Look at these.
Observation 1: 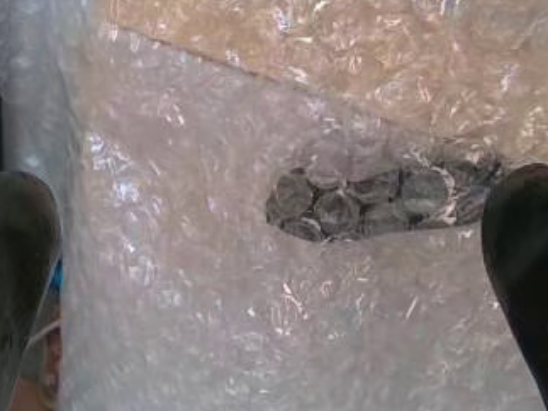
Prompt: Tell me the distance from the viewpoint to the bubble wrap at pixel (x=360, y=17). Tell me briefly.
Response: About 133 mm from the camera.

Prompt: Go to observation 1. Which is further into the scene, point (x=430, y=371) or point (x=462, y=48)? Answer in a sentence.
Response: Point (x=430, y=371) is deeper.

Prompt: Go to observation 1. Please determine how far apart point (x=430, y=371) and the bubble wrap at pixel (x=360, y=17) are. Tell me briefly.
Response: About 87 mm apart.

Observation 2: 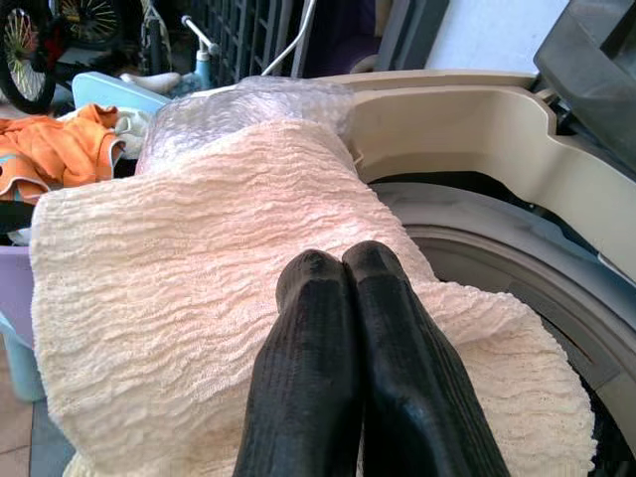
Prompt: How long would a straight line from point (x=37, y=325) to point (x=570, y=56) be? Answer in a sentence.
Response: That's roughly 423 mm.

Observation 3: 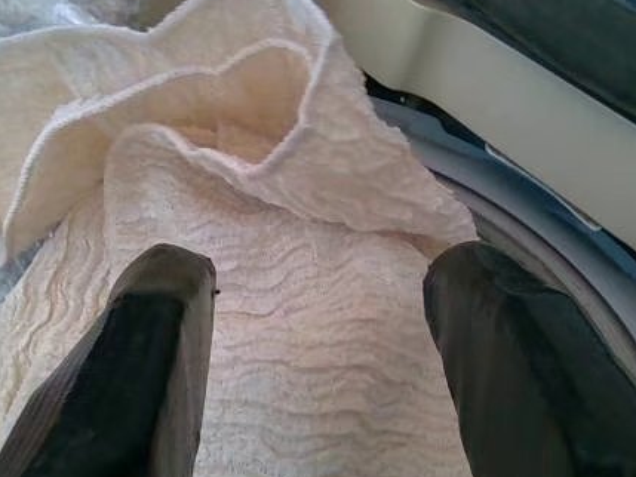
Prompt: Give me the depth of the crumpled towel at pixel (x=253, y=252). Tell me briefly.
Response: 136 mm from the camera.

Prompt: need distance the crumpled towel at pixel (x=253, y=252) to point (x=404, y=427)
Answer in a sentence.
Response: That's roughly 49 mm.

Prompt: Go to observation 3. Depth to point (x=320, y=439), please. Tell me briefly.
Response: 123 mm, roughly.

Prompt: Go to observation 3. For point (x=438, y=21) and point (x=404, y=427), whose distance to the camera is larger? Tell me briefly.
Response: Probably point (x=438, y=21).

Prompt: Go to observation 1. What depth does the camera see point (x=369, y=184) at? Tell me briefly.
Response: Looks like 151 mm.

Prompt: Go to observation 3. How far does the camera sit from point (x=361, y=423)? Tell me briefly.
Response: Around 125 mm.

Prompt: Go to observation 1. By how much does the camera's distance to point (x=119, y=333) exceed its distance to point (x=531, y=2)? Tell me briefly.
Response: 82 mm, approximately.

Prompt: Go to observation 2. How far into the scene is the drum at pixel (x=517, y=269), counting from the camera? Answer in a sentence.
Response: The drum at pixel (x=517, y=269) sits about 432 mm away.

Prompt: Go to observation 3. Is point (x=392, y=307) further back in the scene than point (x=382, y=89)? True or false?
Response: false

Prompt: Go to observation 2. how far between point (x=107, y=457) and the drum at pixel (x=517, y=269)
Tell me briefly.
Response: Straight line: 431 mm.

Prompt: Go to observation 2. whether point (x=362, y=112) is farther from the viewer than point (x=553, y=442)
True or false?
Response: true

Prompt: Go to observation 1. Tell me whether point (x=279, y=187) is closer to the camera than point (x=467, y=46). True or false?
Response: false

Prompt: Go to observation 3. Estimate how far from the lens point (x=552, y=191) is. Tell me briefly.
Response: Looks like 466 mm.

